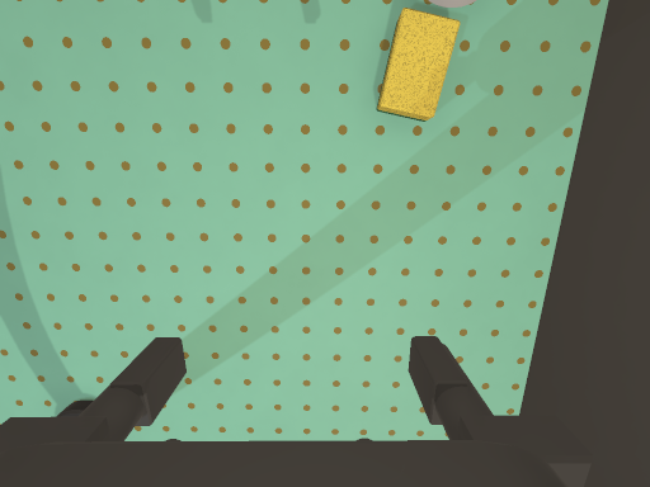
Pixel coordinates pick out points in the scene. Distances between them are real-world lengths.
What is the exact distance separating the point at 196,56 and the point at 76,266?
0.952 ft

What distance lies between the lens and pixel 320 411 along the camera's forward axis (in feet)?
1.297

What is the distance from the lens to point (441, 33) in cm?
26.1

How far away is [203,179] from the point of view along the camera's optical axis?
1.050ft

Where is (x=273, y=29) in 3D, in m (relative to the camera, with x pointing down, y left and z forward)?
(-0.218, 0.052, 0.284)

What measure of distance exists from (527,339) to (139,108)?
0.545 metres

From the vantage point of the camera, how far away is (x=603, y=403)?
0.596 metres

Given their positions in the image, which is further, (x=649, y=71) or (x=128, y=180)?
(x=649, y=71)

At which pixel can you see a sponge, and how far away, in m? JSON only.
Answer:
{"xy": [417, 65], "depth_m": 0.267}

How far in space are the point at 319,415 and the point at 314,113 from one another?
398 mm

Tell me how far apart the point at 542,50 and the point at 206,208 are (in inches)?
15.68

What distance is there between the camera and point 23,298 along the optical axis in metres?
0.358

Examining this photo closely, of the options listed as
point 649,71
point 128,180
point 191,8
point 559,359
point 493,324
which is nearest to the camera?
point 191,8

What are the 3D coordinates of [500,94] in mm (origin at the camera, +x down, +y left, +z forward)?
(-159, -187, 296)

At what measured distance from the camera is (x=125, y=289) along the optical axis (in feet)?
1.161

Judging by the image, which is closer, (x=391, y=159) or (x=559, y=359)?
(x=391, y=159)

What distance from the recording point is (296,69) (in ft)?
0.958

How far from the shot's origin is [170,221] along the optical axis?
13.08 inches
